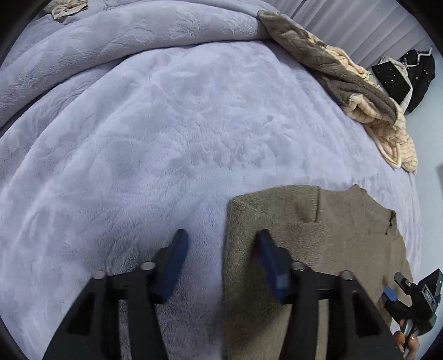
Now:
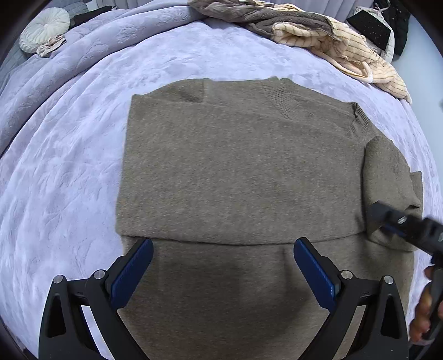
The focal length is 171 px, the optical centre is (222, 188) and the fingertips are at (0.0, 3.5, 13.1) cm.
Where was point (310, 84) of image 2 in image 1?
[373, 191]
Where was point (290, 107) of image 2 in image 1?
[362, 223]
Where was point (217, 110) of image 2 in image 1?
[324, 235]
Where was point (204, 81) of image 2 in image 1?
[319, 195]
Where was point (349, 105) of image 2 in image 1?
[389, 212]
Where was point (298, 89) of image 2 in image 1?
[368, 201]
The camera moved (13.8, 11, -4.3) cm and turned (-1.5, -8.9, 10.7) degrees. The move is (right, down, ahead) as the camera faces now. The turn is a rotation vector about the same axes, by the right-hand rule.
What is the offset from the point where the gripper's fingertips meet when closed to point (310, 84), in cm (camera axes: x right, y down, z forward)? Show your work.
In image 1: (373, 191)
Lens distortion: too large to triangulate
Depth ≈ 20.2 cm
Right of the camera ≈ 13.5 cm
Down from the camera ≈ -15.8 cm
Offset = (right, down, depth) − fingertips = (13.5, -15.8, 20.2) − (0.0, 3.5, 13.1) = (13.5, -19.3, 7.1) cm
Between the fingers? no
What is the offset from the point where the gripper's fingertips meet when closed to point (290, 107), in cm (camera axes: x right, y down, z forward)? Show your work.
In image 1: (362, 223)
Lens distortion: too large to triangulate
Depth ≈ 18.3 cm
Right of the camera ≈ 8.3 cm
Down from the camera ≈ -10.0 cm
Offset = (right, down, depth) − fingertips = (8.3, -10.0, 18.3) − (0.0, 3.5, 13.1) = (8.3, -13.5, 5.2) cm
Between the fingers? no
